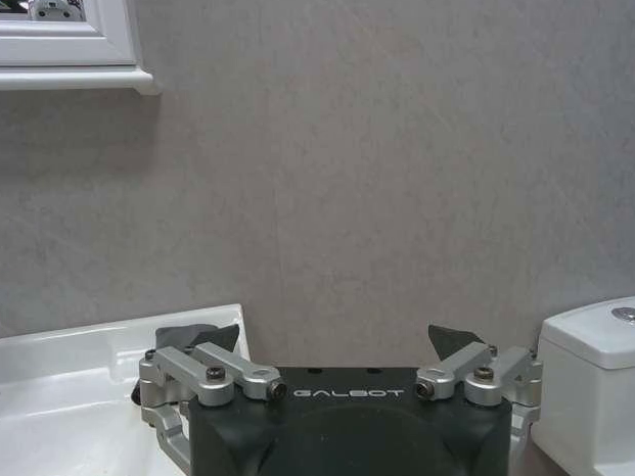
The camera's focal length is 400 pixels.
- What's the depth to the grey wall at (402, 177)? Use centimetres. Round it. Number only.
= 76
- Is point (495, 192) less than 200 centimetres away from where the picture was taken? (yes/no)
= yes
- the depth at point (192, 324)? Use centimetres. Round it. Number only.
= 68
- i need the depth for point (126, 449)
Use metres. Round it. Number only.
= 0.51
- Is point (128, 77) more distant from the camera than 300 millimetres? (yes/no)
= yes
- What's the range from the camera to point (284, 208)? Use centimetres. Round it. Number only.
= 71
